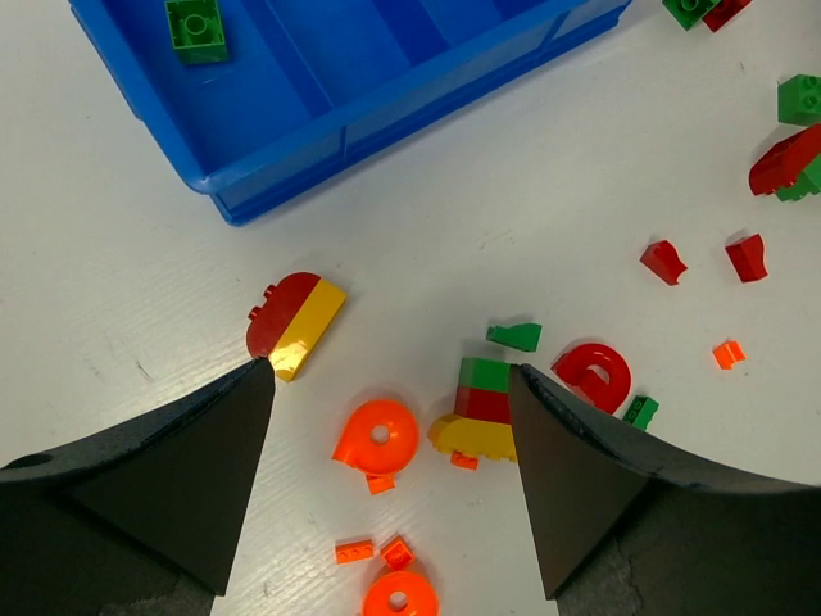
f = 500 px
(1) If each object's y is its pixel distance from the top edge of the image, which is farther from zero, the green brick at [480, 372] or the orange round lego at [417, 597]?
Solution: The orange round lego.
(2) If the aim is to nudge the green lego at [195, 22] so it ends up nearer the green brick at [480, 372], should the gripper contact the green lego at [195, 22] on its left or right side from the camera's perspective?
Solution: Left.
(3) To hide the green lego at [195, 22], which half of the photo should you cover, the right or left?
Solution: Left.
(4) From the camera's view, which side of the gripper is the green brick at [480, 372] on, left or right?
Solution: Right.
